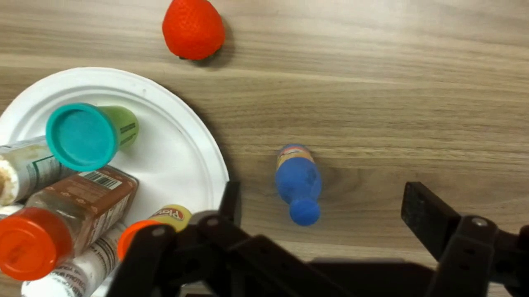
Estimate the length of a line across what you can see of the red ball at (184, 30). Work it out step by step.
True size ≈ 4.5 cm
Edge pixels: (162, 30), (225, 30)
Size in pixels = 225 − 162 = 63 px
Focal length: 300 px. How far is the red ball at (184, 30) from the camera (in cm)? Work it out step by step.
Distance from the camera = focal length × true size ÷ size in pixels = 300 × 4.5 ÷ 63 = 21.4 cm
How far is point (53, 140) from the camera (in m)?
0.223
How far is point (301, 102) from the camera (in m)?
0.262
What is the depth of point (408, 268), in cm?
9.4
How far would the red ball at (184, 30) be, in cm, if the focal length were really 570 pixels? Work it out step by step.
Distance from the camera = focal length × true size ÷ size in pixels = 570 × 4.5 ÷ 63 = 40.7 cm
